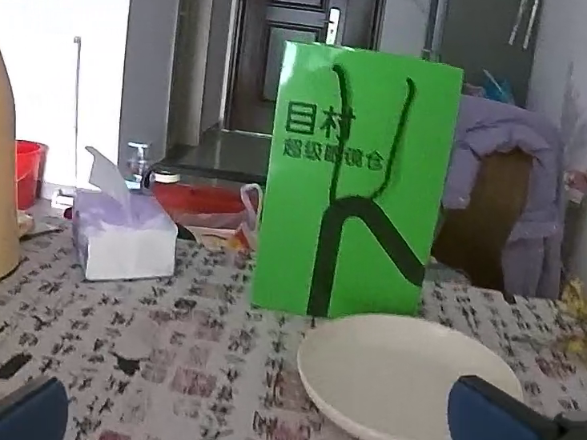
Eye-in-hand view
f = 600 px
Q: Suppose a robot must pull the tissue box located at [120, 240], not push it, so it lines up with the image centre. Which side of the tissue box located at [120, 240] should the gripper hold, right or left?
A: right
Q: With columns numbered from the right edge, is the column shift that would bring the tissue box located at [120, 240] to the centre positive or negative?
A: negative
